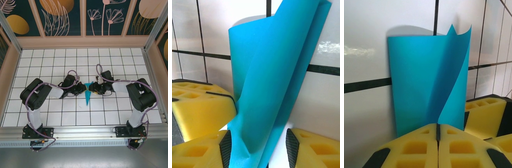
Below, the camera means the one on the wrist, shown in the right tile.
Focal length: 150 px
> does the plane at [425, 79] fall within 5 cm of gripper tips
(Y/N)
Y
